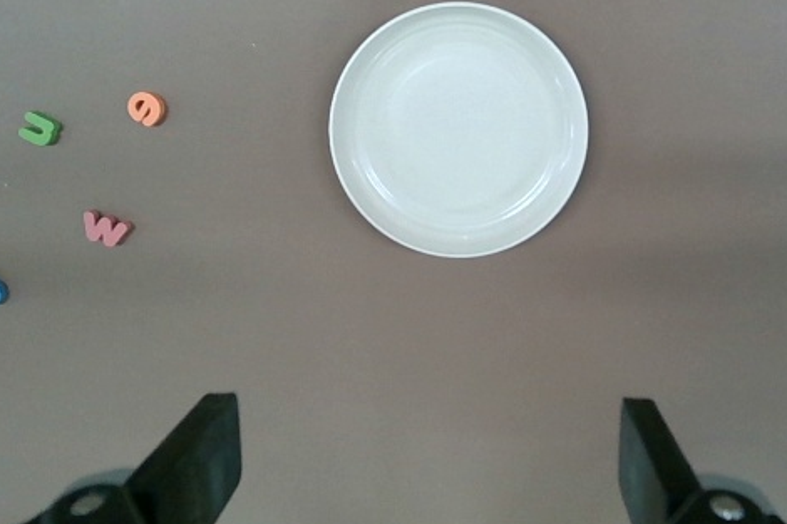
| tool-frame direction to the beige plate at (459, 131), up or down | up |
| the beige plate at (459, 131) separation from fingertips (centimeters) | 36.6 |
